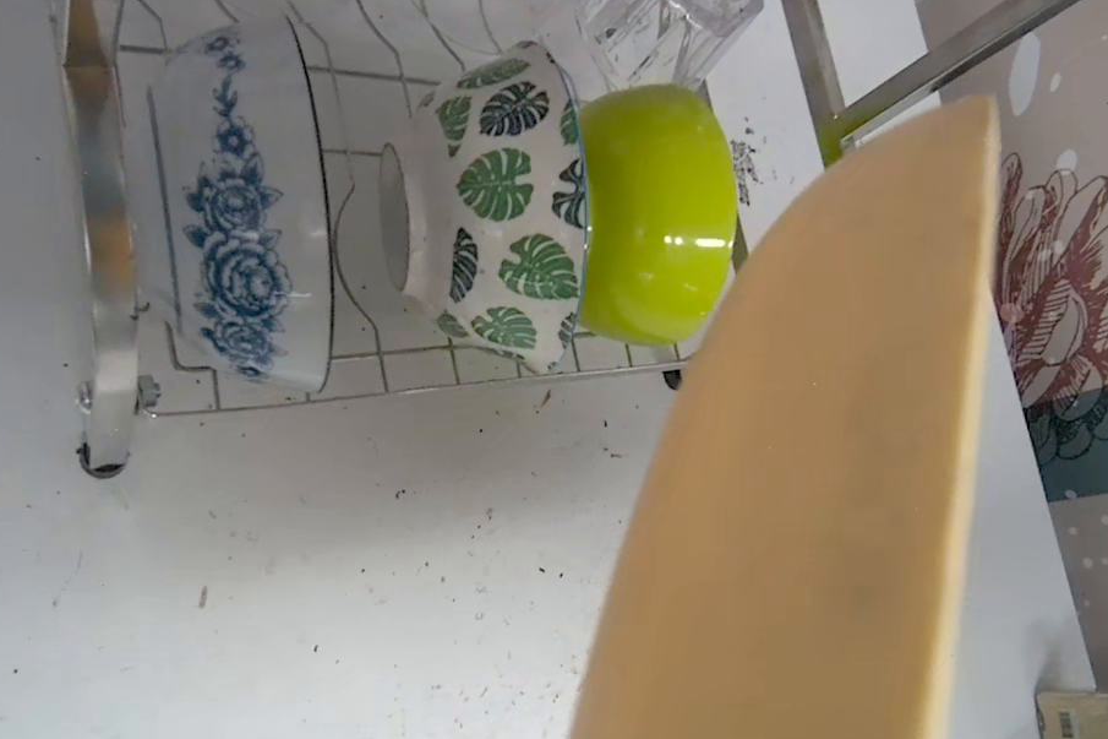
the blue-floral bowl at pixel (232, 113) measured width: 4.6 cm.
farther item, the glossy lime bowl at pixel (648, 134) vs the blue-floral bowl at pixel (232, 113): The glossy lime bowl.
